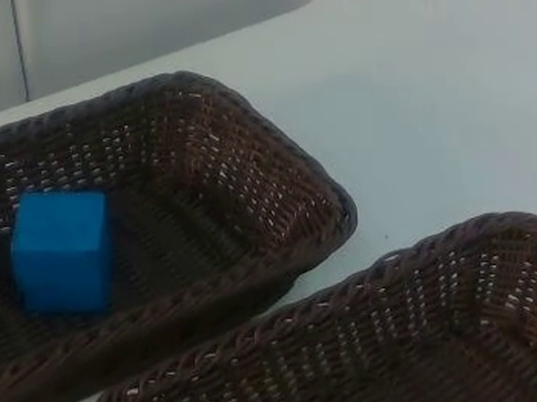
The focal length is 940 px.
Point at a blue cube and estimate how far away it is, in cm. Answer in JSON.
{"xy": [62, 241], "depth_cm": 51.7}
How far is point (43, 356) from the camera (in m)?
0.461
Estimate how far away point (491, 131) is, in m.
0.695
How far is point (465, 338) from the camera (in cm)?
54.1
